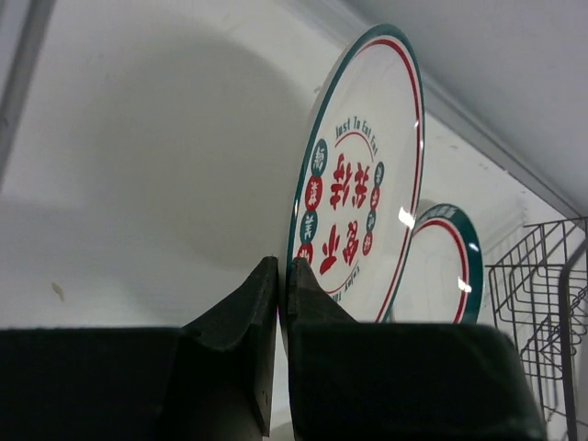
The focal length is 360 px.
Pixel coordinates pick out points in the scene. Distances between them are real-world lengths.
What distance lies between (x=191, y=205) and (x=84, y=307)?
0.085 meters

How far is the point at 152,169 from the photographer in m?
0.219

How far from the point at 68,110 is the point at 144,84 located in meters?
0.045

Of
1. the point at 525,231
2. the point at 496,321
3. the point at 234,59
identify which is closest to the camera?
the point at 234,59

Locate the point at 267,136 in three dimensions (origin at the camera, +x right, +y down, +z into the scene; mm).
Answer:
(-22, -67, 270)

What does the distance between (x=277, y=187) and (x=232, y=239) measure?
0.178ft

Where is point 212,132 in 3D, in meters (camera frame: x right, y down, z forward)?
(-0.057, -0.063, 0.243)

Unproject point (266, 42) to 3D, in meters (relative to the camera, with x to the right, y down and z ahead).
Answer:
(-0.022, -0.137, 0.267)

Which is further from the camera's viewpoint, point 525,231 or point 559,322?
point 525,231

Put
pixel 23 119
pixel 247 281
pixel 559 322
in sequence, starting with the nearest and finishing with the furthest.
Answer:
pixel 247 281, pixel 23 119, pixel 559 322

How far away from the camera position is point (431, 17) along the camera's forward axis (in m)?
0.348

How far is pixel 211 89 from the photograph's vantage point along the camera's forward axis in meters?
0.241

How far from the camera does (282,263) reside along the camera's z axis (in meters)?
0.134

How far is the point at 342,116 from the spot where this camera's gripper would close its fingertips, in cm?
7.8

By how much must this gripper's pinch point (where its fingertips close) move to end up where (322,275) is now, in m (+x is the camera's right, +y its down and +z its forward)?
(0.019, 0.010, 0.040)

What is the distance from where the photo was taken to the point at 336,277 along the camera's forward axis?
20.7 cm

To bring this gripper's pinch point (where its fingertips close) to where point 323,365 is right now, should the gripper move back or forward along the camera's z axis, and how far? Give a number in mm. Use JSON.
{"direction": "back", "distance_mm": 114}

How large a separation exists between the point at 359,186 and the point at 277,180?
85 millimetres

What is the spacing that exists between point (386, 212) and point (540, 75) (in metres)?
0.316

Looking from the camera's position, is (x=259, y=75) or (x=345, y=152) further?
(x=259, y=75)

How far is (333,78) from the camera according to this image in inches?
5.58

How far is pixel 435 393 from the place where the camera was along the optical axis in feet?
0.100

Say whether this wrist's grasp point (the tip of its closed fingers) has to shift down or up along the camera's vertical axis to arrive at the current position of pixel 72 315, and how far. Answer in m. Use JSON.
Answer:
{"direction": "down", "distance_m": 0.033}

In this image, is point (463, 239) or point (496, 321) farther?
point (496, 321)

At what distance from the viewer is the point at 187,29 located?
230 mm

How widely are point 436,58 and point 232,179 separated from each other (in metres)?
0.296

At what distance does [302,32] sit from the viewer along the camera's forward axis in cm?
28.8
